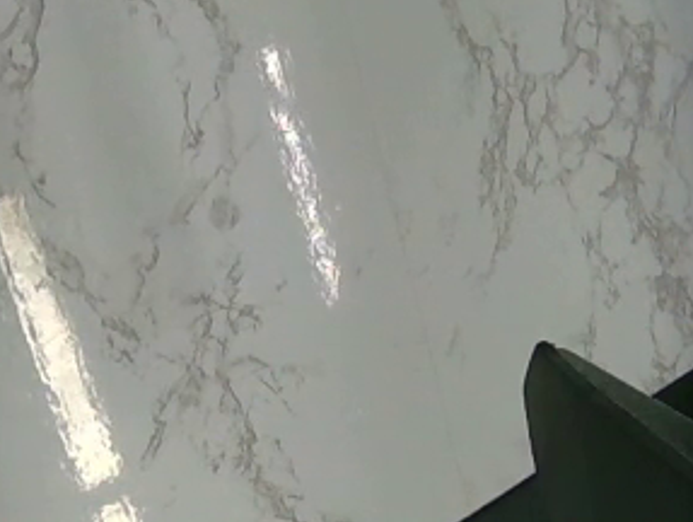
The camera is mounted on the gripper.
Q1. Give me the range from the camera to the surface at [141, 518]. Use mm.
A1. 340 mm.

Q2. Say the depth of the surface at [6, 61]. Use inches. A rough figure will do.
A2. 12 in.

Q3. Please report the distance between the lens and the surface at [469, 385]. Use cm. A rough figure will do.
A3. 43 cm.

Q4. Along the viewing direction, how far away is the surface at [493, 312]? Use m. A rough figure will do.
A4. 0.44 m.

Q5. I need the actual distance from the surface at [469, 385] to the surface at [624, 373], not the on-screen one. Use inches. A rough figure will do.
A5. 4 in.

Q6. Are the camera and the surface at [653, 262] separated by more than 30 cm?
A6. Yes.

